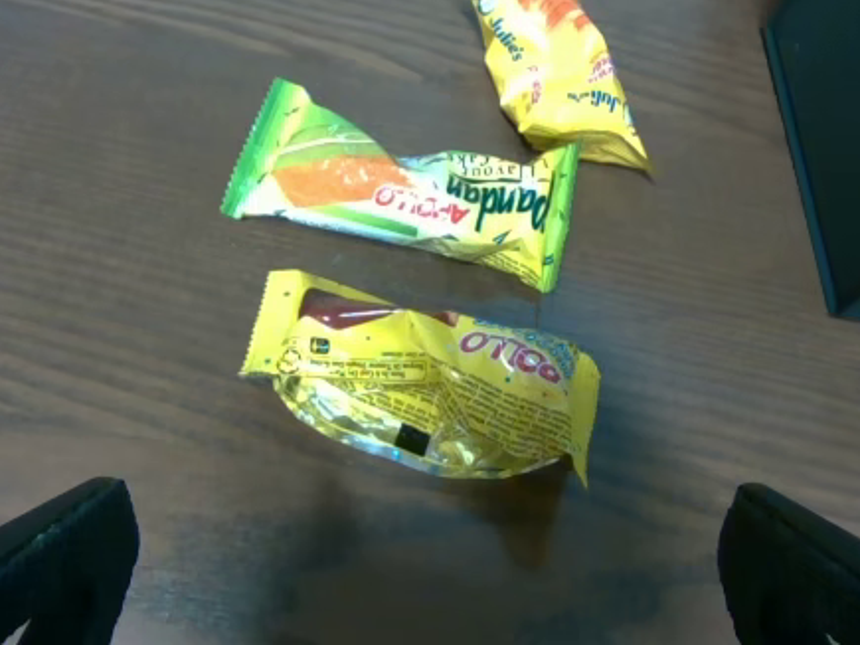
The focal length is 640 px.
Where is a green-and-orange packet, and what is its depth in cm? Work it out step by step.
Pixel: (469, 206)
Opposite edges: (245, 143), (568, 220)
Size in pixels = √((568 - 245)² + (220 - 143)²) = 332 px
Real size ≈ 12.0 cm
Depth = focal length · real size / size in pixels = 640 · 12.0 / 332 = 23.1 cm
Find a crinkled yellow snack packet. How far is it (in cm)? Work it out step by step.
Pixel: (455, 394)
Opposite edges: (250, 343), (591, 429)
Size in pixels = √((591 - 250)² + (429 - 343)²) = 352 px
Real size ≈ 10.3 cm
Depth = focal length · real size / size in pixels = 640 · 10.3 / 352 = 18.7 cm
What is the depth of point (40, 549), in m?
0.073
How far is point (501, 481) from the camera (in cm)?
19.7
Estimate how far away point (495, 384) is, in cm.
18.4
